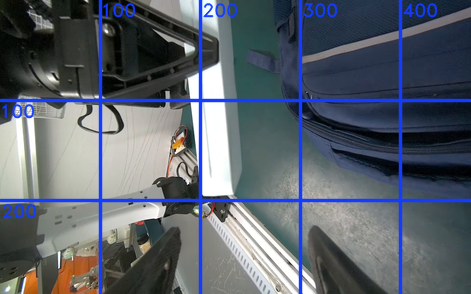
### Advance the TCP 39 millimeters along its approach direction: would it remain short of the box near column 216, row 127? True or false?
true

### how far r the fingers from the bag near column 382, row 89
Close to 202 millimeters.

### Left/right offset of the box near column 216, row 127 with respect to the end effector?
Close to 19 millimeters to the left.

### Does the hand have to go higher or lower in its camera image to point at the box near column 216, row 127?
Shift up.

